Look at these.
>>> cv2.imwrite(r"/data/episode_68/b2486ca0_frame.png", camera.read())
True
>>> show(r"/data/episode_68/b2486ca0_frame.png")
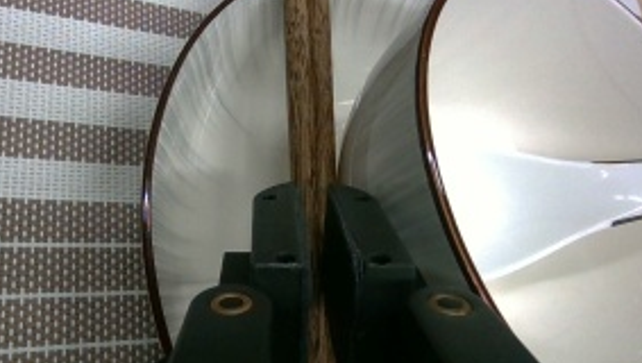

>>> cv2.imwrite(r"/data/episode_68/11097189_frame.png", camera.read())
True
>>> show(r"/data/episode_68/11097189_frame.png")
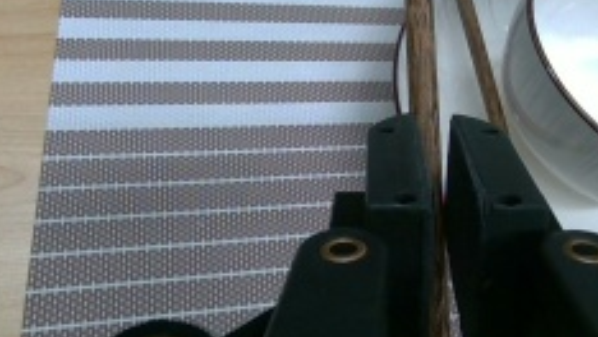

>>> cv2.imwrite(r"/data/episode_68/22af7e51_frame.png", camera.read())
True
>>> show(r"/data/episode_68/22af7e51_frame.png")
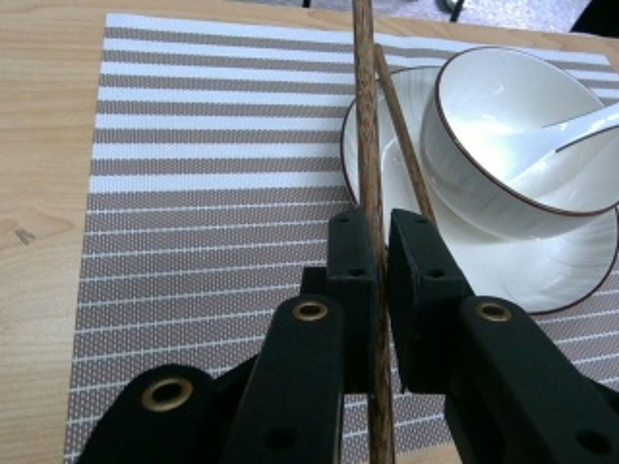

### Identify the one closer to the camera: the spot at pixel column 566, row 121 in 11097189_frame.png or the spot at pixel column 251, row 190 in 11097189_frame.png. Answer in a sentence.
Of the spot at pixel column 566, row 121 in 11097189_frame.png and the spot at pixel column 251, row 190 in 11097189_frame.png, the shallower in depth is the spot at pixel column 566, row 121 in 11097189_frame.png.

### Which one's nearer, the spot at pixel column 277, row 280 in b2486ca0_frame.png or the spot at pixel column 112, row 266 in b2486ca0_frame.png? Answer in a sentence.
In the comparison between the spot at pixel column 277, row 280 in b2486ca0_frame.png and the spot at pixel column 112, row 266 in b2486ca0_frame.png, the closer to the camera is the spot at pixel column 277, row 280 in b2486ca0_frame.png.

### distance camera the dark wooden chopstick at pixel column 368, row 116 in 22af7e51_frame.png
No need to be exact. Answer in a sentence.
Seen from the camera, the dark wooden chopstick at pixel column 368, row 116 in 22af7e51_frame.png lies at a depth of 0.12 meters.

